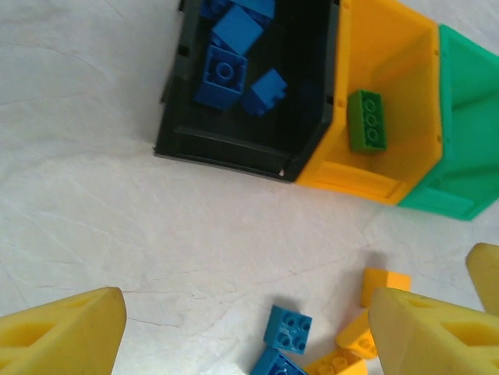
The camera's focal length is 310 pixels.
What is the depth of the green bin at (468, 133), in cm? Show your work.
Actual size: about 18.3 cm
Edges: (445, 215), (483, 48)
Apparent size = sqrt((483 - 445)^2 + (215 - 48)^2) = 171 px
Distance from the camera = focal length * actual size / apparent size = 310 * 18.3 / 171 = 33.2 cm
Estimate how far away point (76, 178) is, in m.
0.228
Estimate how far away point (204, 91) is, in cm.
24.4
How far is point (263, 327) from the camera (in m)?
0.270
